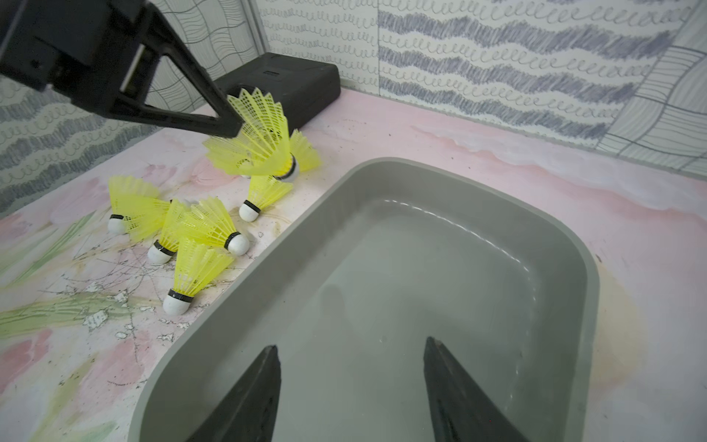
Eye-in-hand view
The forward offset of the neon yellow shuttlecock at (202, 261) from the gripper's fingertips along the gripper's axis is 163 mm.
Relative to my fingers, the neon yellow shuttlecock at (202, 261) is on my left.
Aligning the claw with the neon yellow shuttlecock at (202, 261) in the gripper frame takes 168 mm left and 79 mm down.
